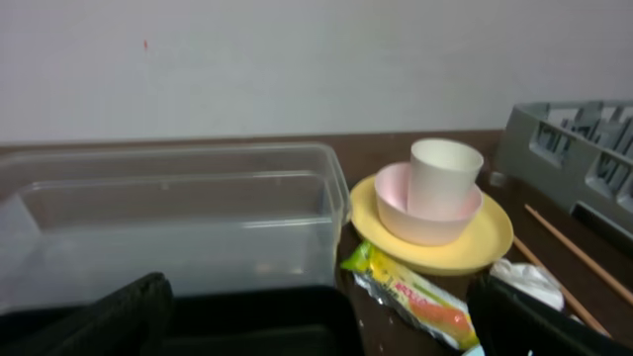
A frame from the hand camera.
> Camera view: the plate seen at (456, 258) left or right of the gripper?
Right
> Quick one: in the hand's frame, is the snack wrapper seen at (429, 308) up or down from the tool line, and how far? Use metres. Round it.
Down: 0.15 metres
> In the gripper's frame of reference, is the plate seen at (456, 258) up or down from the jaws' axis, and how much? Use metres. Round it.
Down: 0.15 metres
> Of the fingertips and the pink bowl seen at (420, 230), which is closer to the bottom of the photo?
The fingertips
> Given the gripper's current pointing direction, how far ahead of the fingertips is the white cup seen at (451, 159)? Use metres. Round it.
Roughly 0.27 metres
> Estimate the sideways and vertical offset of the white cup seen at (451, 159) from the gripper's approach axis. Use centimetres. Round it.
Right: 15 centimetres, down: 7 centimetres
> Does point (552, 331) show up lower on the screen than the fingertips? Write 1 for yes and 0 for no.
1
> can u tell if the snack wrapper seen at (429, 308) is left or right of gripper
Right
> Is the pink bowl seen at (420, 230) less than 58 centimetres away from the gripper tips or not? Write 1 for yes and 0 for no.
1
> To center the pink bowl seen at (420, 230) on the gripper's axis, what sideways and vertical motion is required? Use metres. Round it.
Right: 0.11 metres, down: 0.12 metres
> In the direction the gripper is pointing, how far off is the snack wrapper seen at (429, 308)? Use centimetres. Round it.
Roughly 13 centimetres
